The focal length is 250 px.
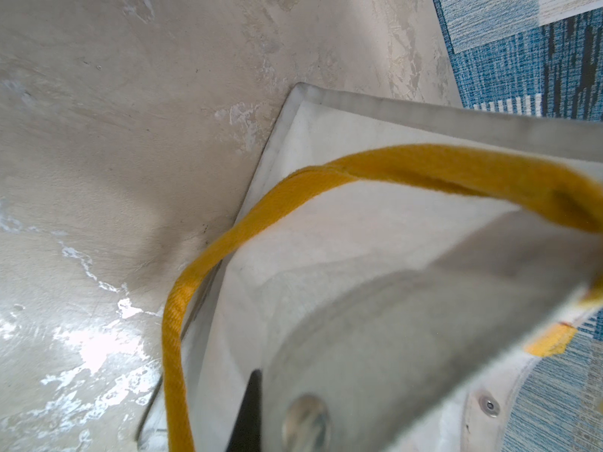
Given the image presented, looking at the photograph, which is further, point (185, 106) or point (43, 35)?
point (185, 106)

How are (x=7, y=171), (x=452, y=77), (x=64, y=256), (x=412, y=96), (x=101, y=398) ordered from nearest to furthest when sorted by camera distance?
1. (x=7, y=171)
2. (x=64, y=256)
3. (x=101, y=398)
4. (x=412, y=96)
5. (x=452, y=77)

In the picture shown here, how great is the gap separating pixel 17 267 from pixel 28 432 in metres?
0.10

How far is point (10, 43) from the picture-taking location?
4.20 inches

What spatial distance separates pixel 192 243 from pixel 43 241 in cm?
8.8

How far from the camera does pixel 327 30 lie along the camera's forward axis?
0.810 ft

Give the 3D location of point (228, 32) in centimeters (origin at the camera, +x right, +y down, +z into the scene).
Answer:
(-5.6, -13.8, 18.4)

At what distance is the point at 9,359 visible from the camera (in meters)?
0.13

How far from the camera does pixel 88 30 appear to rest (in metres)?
0.13

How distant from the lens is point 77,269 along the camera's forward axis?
0.469ft

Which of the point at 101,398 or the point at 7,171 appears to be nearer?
the point at 7,171

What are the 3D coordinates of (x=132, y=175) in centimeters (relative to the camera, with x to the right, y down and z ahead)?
(-11.2, -3.1, 15.5)

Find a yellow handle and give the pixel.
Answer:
(427,166)

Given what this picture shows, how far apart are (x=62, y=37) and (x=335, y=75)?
224 millimetres

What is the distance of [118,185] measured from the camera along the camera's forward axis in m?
0.15

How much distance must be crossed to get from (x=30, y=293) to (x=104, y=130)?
0.10 m

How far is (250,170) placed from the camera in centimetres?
21.8

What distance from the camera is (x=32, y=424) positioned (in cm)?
14.1
